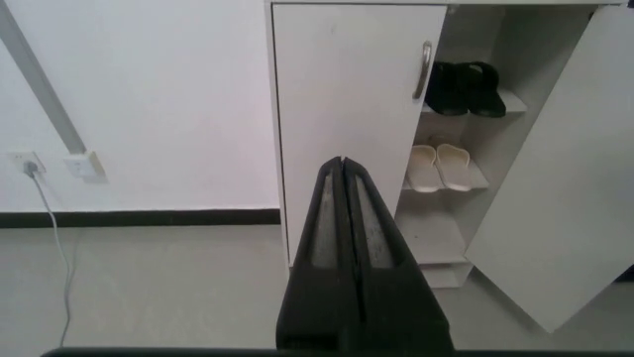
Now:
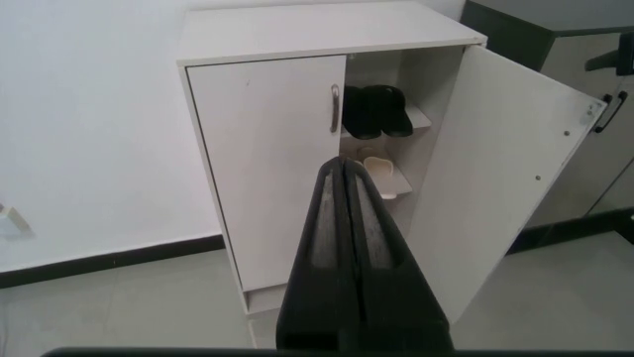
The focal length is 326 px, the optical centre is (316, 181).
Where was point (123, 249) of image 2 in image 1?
[181, 208]
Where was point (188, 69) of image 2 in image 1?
[274, 7]
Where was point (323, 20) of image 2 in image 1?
out of view
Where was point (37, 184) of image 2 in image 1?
[115, 132]
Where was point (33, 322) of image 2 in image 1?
[96, 262]
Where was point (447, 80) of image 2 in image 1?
[558, 56]
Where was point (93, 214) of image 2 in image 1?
[159, 169]
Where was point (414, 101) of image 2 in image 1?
[507, 84]
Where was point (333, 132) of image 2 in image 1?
[415, 99]
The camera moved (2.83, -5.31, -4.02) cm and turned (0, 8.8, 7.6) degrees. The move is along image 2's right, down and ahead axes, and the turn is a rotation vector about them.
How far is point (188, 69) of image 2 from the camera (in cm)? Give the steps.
Match in image 1: (274, 7)
Lens distortion: small
Corrected for the turn = (274, 7) rotated by (0, -8.8, -7.6) degrees = (198, 11)
Disparity in y = 11 − 69 = -58 px
Pixels from centre = 11 − 181 = -170 px
Depth = (focal length × move down − pixels from centre × move ahead) / disparity = (326 × (-5.31) − (-170) × (-4.02)) / (-58) = (-1731.06 − 683.4) / (-58) = -2414.46 / (-58) = 41.6 cm
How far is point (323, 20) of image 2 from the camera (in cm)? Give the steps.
Match in image 1: out of view, so can't triangulate
Depth ≈ 54.4 cm
